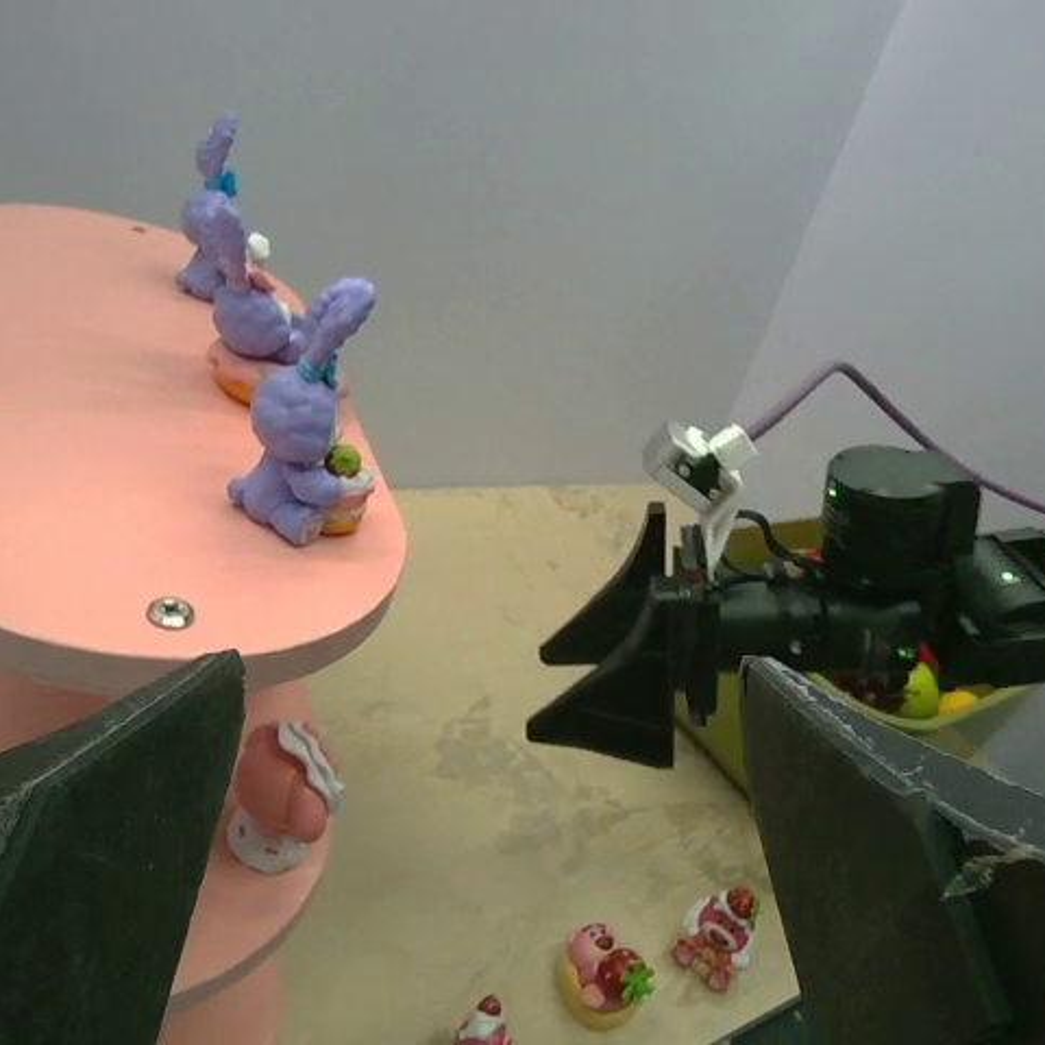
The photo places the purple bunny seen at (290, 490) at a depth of 291 mm.
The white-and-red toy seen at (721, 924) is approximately 50 mm in width.
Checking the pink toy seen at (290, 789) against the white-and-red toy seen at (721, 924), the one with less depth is the pink toy.
